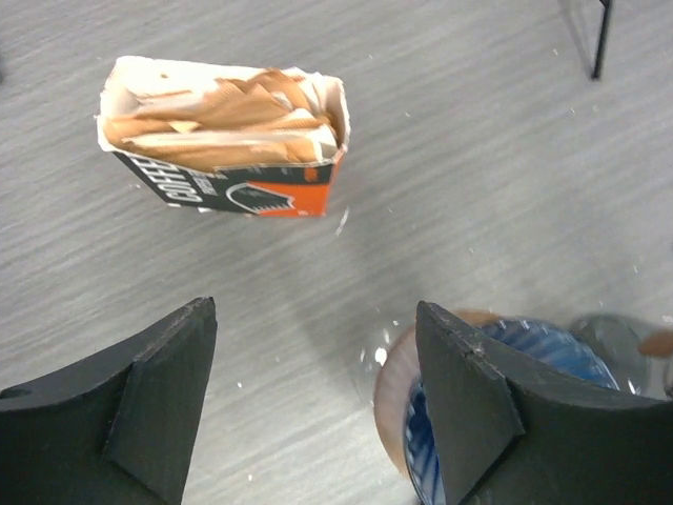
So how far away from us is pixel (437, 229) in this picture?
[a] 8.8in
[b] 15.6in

b

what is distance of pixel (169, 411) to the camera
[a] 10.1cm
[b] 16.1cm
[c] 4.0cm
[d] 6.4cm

a

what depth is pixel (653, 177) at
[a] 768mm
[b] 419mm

b

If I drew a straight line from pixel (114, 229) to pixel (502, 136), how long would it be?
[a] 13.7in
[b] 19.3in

a

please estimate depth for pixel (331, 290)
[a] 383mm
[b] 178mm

a

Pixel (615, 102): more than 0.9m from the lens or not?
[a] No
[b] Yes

a

